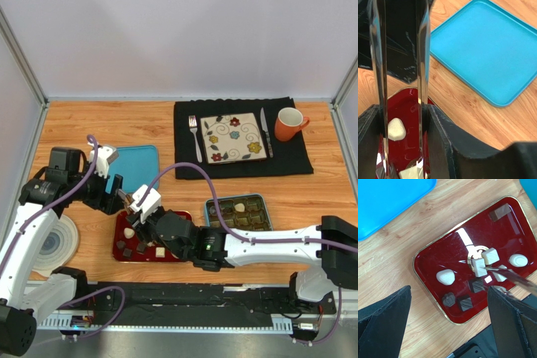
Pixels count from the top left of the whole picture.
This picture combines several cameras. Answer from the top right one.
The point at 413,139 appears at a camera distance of 33 cm.
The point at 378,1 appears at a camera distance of 10 cm.
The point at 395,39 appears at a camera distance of 14 cm.
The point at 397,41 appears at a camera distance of 14 cm.
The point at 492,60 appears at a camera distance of 42 cm.
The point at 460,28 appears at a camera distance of 44 cm.
